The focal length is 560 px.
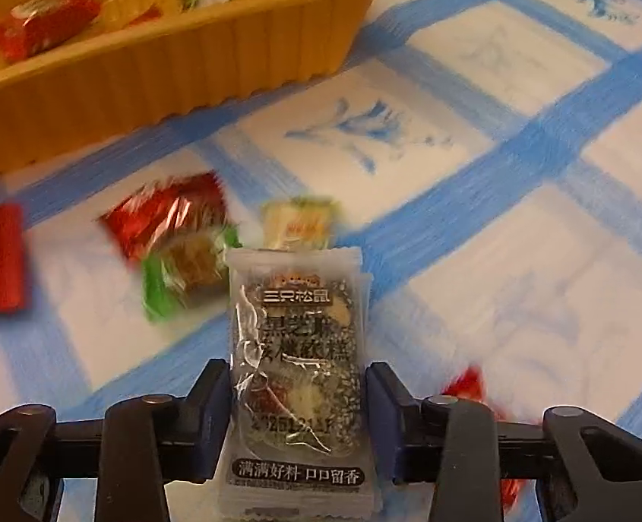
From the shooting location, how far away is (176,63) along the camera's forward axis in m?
0.230

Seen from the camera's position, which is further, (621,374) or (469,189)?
(469,189)

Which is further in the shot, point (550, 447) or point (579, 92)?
point (579, 92)

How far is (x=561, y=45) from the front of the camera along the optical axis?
29.5 centimetres

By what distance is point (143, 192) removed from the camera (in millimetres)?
215

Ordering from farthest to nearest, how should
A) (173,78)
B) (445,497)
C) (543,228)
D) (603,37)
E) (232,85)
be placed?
(603,37), (232,85), (173,78), (543,228), (445,497)

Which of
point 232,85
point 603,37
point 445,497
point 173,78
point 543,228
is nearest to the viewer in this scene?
point 445,497

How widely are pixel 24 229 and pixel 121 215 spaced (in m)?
0.053

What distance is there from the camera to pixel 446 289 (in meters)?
0.202

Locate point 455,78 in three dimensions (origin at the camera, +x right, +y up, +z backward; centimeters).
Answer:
(7.0, 9.3, -27.6)

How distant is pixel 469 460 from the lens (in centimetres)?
7.7

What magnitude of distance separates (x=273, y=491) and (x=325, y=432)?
0.063 feet

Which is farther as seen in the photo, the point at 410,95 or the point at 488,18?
the point at 488,18

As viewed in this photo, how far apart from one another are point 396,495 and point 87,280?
0.140 meters

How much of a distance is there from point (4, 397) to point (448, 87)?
0.799 ft

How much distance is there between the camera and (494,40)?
0.297 m

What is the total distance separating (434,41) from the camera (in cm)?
29.7

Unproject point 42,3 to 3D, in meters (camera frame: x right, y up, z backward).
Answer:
(-0.171, 0.159, -0.295)

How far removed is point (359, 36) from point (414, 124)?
0.081m

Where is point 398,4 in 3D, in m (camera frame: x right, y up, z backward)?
(0.049, 0.157, -0.323)

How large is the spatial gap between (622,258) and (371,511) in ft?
0.484

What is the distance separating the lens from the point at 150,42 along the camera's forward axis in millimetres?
210

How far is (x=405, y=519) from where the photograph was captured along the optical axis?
13.8 centimetres
